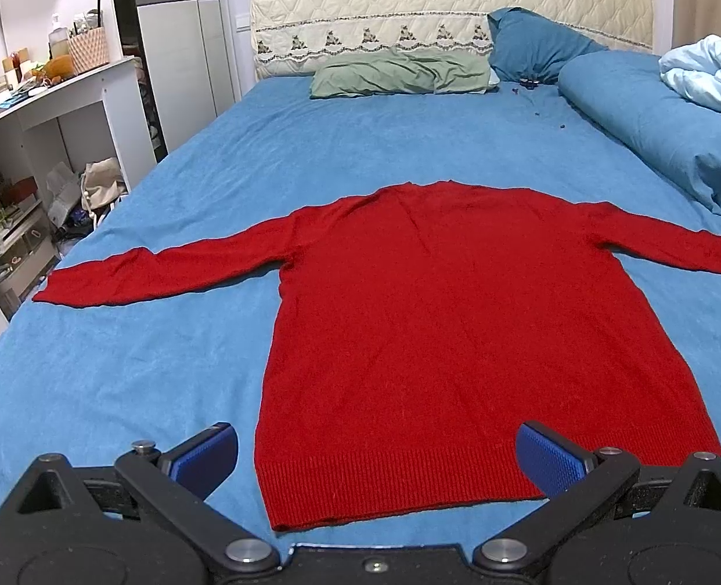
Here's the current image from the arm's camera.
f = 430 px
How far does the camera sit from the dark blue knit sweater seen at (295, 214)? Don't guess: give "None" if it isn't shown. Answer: None
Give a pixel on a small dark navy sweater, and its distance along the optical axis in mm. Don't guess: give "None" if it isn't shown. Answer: None
Can the camera see the headboard right now? Answer: yes
Which sits in front relative to the camera, the spot at pixel (344, 125) or the spot at pixel (487, 58)? Answer: the spot at pixel (344, 125)
From this vantage point, how far off is the spot at pixel (635, 491)? Answer: 78 mm
Find the red sweater. Give the pixel, then the depth in mm. Don't guess: give "None" if it isn't shown. Answer: (457, 332), 411 mm
